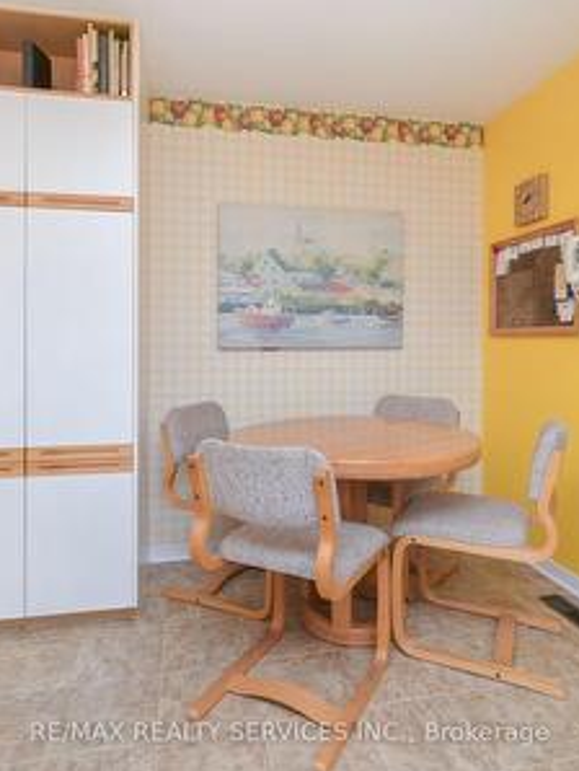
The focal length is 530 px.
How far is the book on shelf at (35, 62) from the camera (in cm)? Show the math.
Opposite edges: (34, 41), (34, 88)
Physical span ~ 20.0 cm
Span in pixels = 88 - 41 = 47 px
Distance = focal length * physical span / span in pixels = 530 * 20.0 / 47 = 225.5 cm
